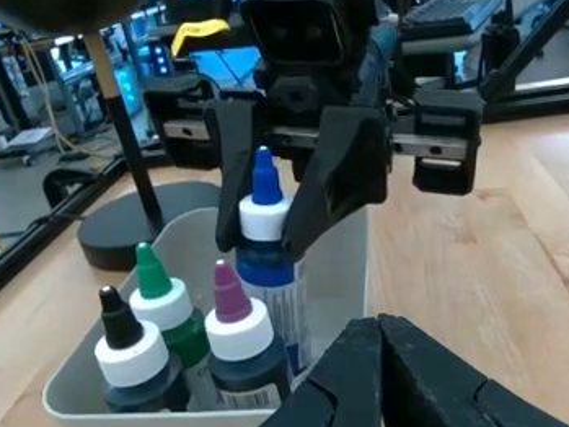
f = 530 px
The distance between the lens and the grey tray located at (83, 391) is 24.7cm.
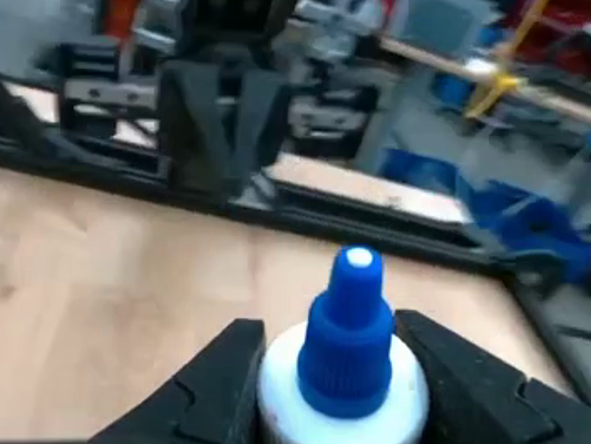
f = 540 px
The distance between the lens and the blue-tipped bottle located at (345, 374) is 7.2cm.
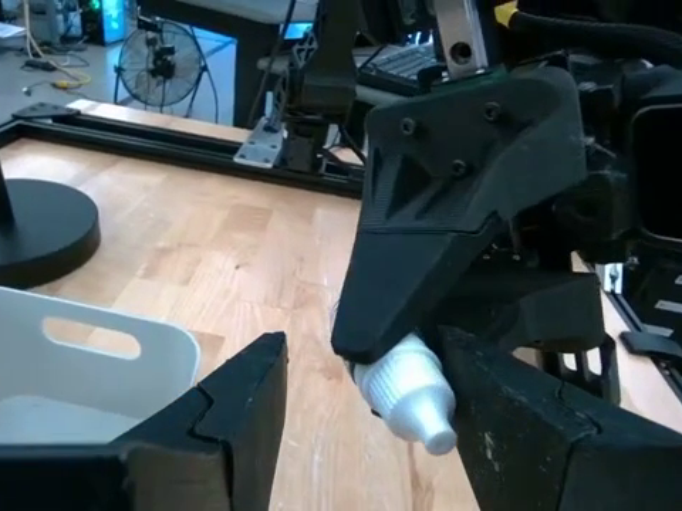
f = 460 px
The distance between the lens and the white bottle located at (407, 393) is 9.3cm.
